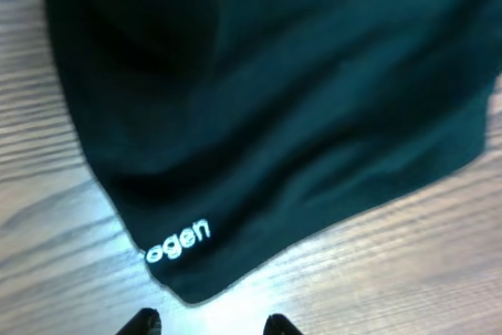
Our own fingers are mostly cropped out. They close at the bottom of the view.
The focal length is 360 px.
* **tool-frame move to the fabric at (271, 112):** 2.1 centimeters to the right, 4.3 centimeters up, 6.0 centimeters forward.
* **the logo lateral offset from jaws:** 1.3 centimeters to the left.
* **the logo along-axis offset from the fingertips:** 6.4 centimeters.
